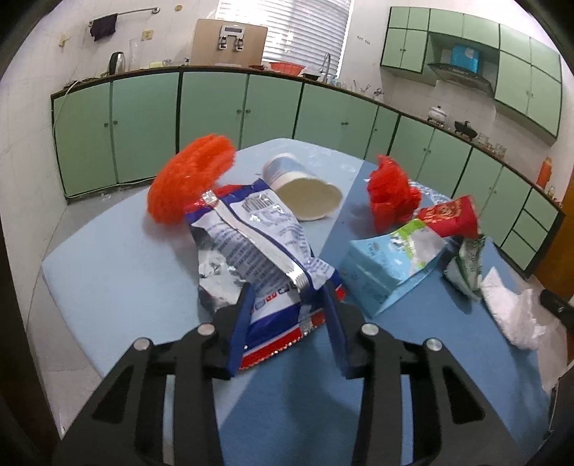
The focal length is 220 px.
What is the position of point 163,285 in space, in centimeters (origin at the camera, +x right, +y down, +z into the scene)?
(-9.1, 3.5, 13.7)

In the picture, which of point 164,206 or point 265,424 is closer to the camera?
point 265,424

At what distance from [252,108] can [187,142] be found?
496 millimetres

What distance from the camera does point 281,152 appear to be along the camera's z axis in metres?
0.430

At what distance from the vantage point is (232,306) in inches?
3.67

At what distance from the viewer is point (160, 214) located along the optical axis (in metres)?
0.170

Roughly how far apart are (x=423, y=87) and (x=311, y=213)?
10.550ft

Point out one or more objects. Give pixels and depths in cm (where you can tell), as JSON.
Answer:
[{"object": "orange foam net", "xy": [190, 179]}, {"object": "red plastic bag", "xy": [391, 194], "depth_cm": 21.4}, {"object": "red paper cup", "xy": [448, 215], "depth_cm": 20.8}, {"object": "light-blue carton", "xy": [387, 262]}]

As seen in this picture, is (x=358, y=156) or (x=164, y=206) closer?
(x=164, y=206)

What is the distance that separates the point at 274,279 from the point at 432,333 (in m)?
0.135

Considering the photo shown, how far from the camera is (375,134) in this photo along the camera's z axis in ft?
6.727

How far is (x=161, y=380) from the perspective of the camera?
0.193 feet

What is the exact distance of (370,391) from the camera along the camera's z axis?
0.050 m

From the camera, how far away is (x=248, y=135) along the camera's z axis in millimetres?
1437

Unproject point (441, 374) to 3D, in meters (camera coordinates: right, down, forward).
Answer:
(0.050, 0.046, 0.049)

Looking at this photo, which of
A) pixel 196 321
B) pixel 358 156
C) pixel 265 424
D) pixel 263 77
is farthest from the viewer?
pixel 358 156

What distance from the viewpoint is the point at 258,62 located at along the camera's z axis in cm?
128.4

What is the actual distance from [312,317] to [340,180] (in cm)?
28.3
